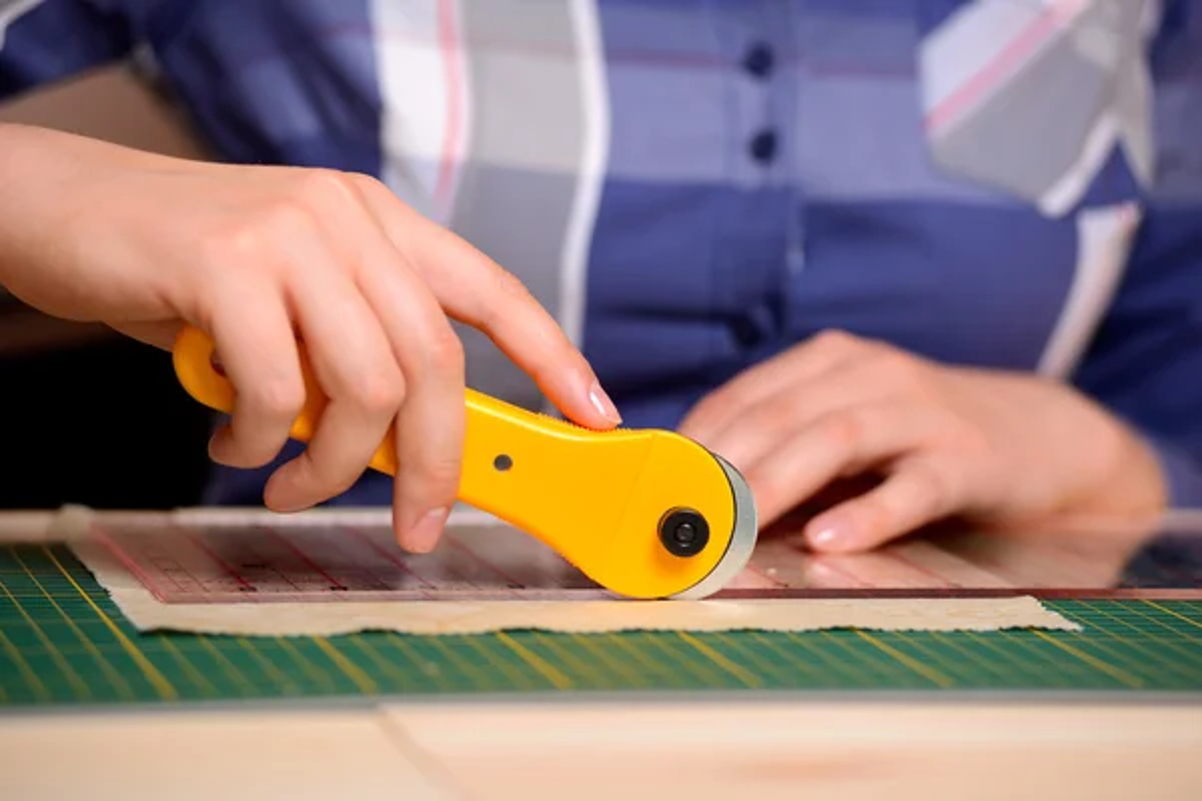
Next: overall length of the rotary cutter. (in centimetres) Roughly 18.4cm
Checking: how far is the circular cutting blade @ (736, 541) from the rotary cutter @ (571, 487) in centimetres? Roughly 5.2cm
